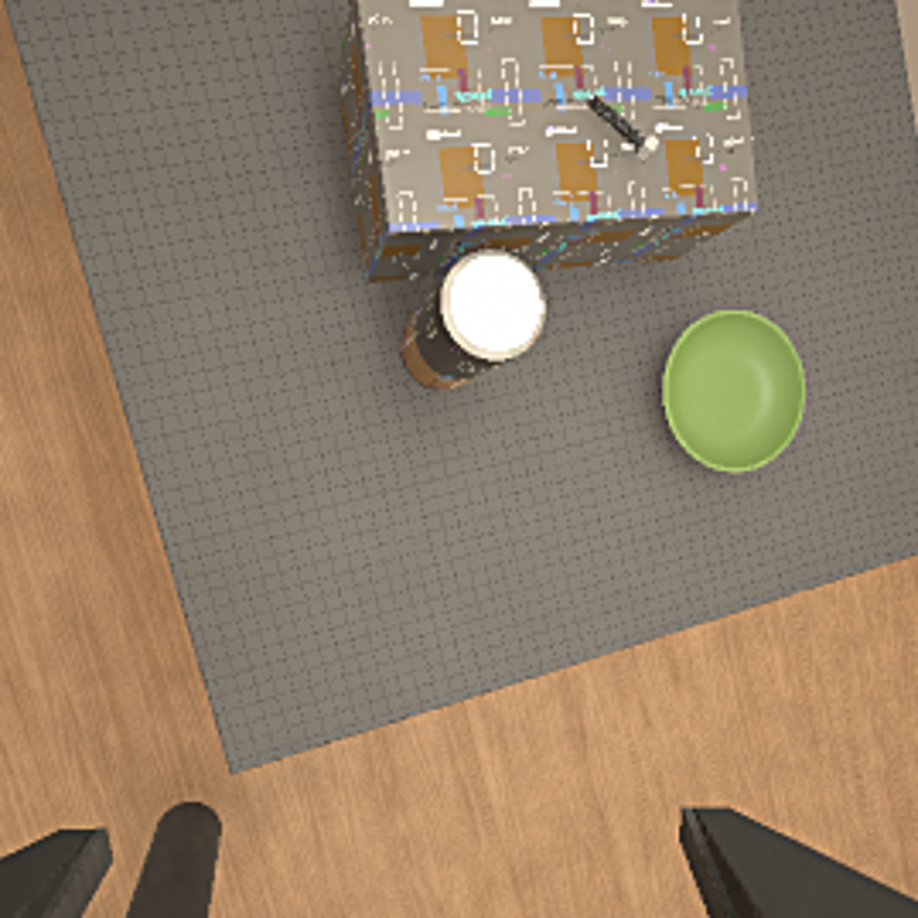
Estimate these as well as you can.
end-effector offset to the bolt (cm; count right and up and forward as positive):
[10.0, 13.7, 38.1]
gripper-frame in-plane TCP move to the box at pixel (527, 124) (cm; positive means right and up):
[4.7, 13.8]
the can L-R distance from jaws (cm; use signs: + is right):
1.6
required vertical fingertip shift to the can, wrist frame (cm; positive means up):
4.3
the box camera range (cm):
41.3
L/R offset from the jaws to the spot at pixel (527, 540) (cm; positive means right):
5.5
